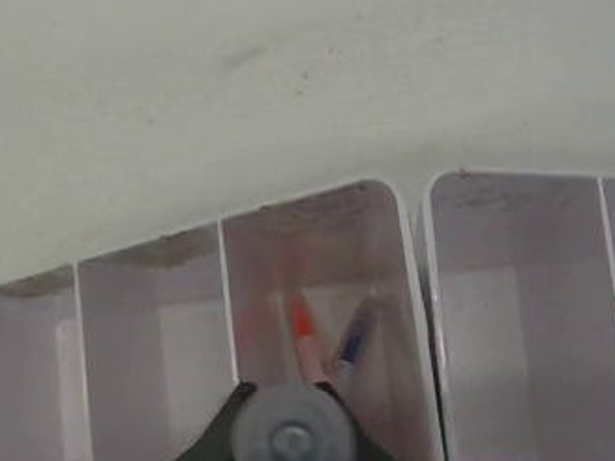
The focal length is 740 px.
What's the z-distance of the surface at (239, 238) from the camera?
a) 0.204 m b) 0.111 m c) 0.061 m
a)
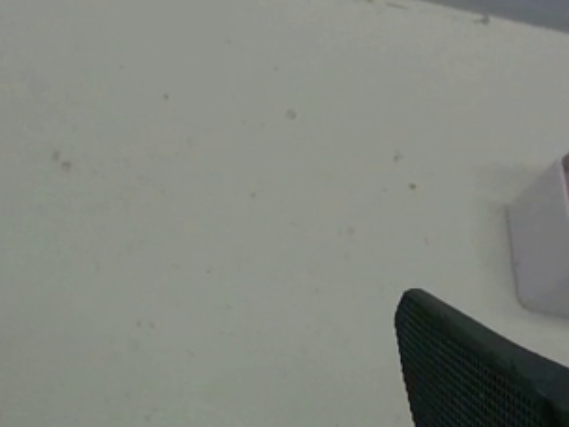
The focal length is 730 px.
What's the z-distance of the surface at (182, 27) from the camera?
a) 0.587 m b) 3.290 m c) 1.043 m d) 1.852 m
a)
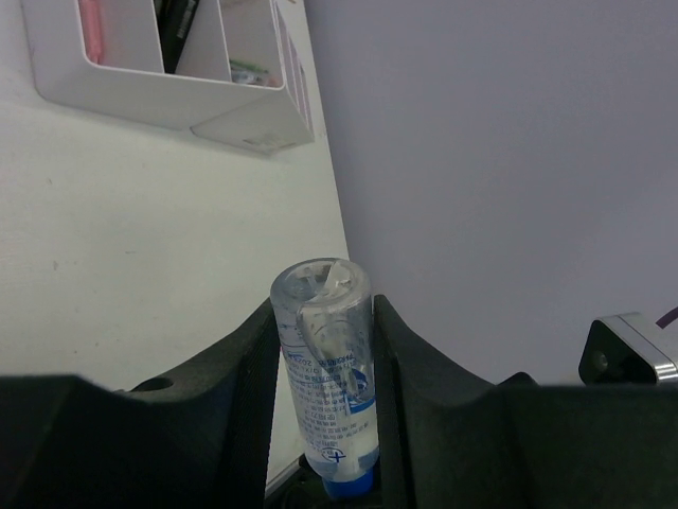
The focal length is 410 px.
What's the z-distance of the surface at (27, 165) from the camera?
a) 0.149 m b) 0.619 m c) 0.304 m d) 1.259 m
c)
